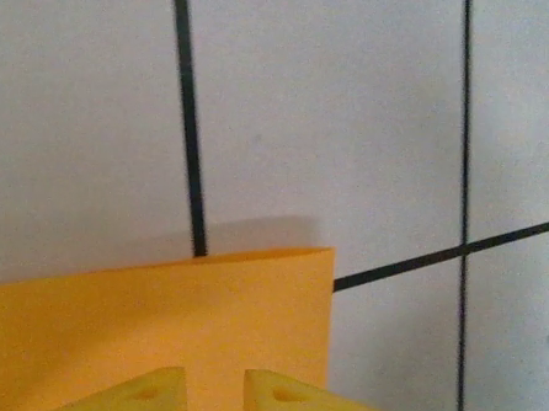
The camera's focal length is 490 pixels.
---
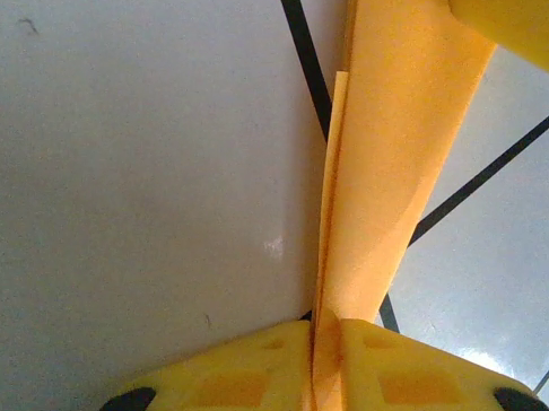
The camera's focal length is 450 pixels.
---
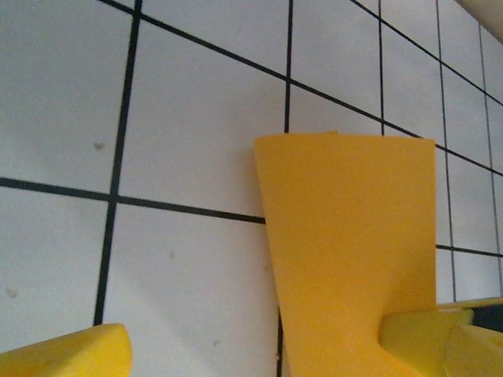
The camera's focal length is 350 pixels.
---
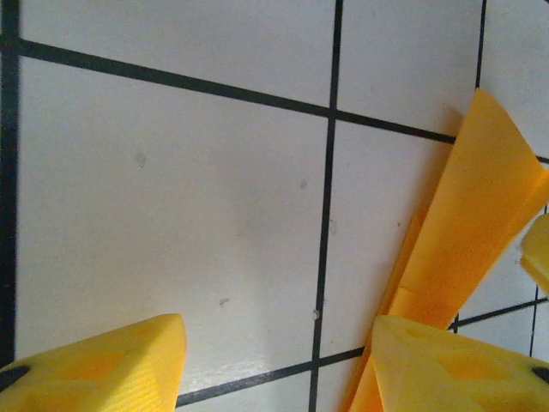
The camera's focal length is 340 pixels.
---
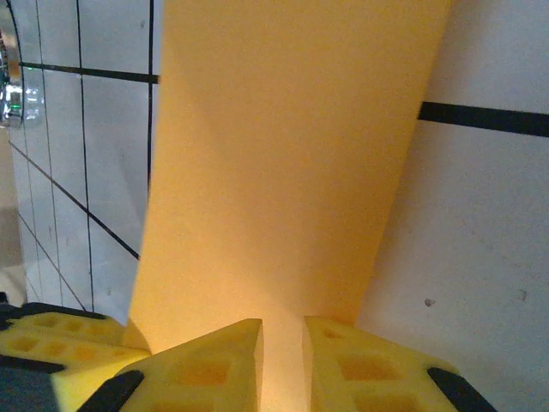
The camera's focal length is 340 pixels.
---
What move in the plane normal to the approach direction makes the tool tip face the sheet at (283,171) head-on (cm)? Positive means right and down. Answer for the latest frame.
+0.1, -3.8
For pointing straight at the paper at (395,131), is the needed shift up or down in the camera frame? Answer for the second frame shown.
up
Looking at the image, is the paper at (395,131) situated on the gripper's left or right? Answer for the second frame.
right
